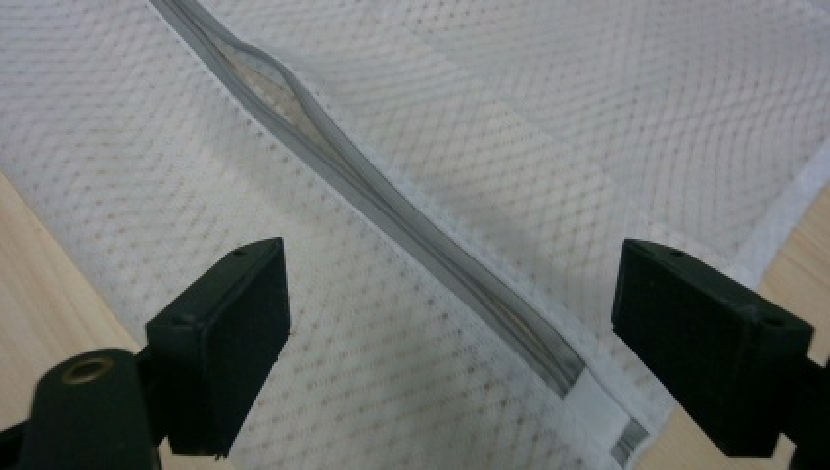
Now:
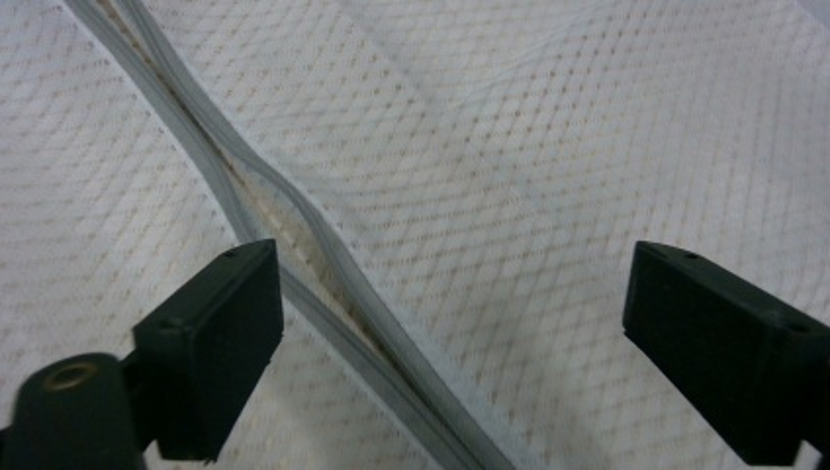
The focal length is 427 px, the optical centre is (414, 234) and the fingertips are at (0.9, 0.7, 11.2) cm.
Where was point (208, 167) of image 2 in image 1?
[208, 56]
